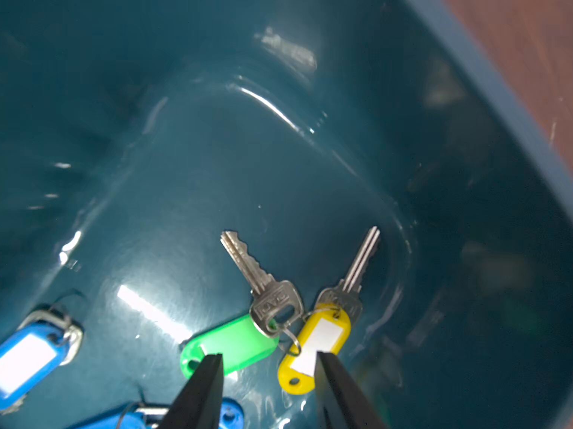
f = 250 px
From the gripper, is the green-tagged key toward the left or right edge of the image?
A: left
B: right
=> A
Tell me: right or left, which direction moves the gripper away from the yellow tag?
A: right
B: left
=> B
